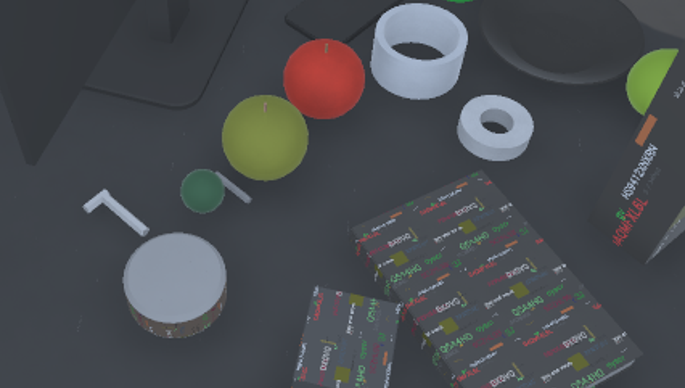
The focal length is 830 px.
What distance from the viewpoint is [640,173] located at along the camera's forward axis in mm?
705

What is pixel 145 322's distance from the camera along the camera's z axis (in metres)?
0.666

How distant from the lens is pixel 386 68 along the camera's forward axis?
843mm

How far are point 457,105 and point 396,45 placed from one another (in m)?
0.101

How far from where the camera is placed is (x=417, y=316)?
0.687 m

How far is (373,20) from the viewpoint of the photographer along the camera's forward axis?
0.916 m

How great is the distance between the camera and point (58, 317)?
68.1 cm

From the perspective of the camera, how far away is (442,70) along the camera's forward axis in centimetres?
83.2

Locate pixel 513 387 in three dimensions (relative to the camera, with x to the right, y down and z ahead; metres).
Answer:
(0.127, 0.145, 0.659)

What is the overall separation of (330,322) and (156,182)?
24.7 centimetres

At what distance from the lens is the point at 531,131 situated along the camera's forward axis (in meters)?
0.819

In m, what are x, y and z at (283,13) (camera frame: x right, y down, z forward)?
(-0.066, -0.202, 0.922)

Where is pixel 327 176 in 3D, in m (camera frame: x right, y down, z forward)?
(-0.015, -0.017, 0.792)

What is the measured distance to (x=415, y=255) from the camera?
72.1 centimetres
